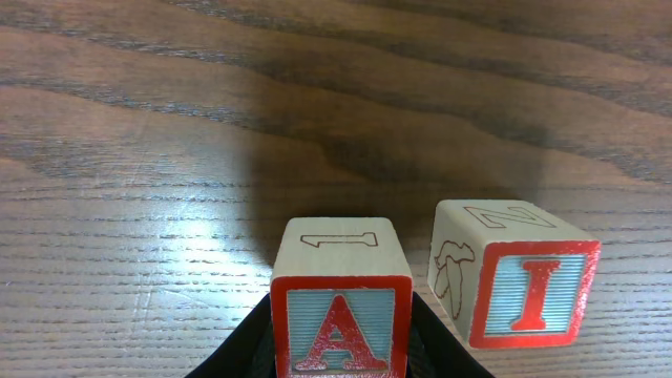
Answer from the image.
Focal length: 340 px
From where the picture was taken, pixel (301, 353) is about 7.6 centimeters away.
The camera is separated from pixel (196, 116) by 9.1 centimeters.
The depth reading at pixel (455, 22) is 9.1 centimeters.
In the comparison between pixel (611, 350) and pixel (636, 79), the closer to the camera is pixel (636, 79).
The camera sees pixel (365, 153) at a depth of 9.8 centimeters.
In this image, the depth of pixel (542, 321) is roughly 8.5 centimeters.
